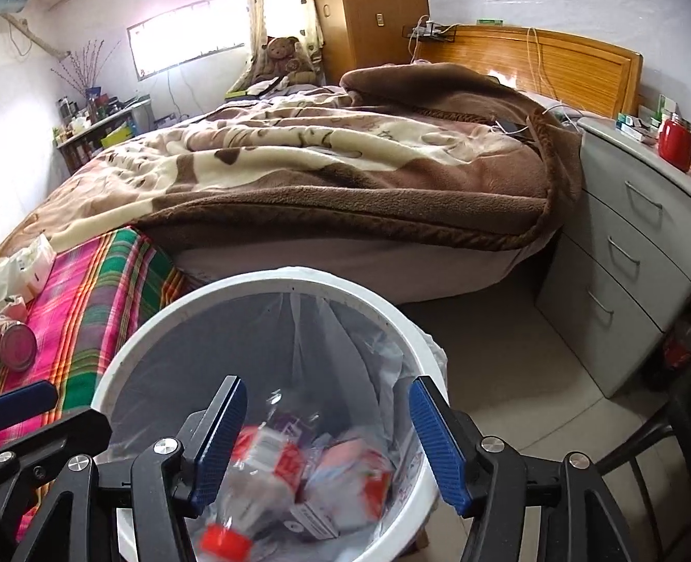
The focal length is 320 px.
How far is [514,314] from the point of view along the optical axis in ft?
2.78

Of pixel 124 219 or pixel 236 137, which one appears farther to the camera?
pixel 236 137

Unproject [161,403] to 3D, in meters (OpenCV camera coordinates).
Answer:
(-0.153, 0.101, 0.219)

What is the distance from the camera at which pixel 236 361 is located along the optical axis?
0.874 ft

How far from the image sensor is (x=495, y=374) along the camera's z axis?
0.71 m

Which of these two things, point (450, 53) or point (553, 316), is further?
point (450, 53)

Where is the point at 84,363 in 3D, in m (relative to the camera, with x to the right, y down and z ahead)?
(-0.225, 0.067, 0.200)

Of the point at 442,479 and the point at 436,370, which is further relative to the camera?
the point at 436,370

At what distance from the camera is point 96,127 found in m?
1.66

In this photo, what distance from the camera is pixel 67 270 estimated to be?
1.056 feet

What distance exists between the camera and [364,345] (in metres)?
0.24

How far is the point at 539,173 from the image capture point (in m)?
0.54

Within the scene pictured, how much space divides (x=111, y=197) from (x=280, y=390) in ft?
2.36

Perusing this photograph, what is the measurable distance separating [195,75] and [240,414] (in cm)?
276.4

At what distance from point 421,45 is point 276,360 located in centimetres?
192.1

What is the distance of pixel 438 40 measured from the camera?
130.0 cm

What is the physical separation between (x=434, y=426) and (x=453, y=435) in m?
0.01

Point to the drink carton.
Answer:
(353, 478)
